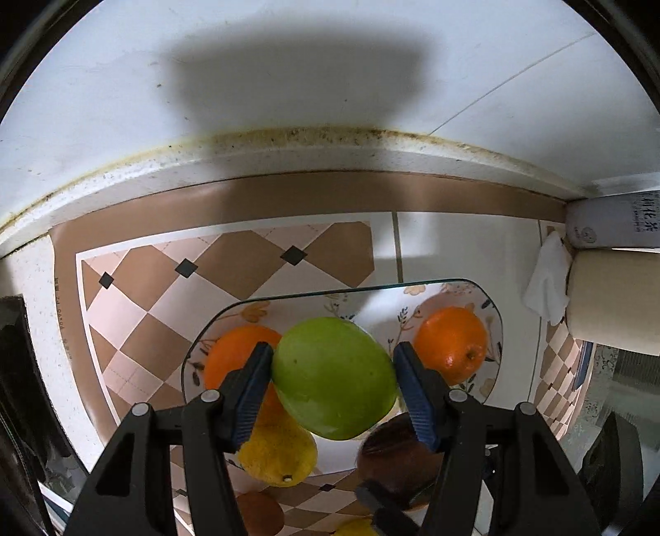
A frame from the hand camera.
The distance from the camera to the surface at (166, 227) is 16.2 centimetres.
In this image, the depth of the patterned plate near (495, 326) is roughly 20.0 centimetres.
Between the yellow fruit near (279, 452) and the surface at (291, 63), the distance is 20.8 centimetres.
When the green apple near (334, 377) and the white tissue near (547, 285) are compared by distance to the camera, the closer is the green apple.
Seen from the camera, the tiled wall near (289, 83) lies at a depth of 8.9 centimetres.
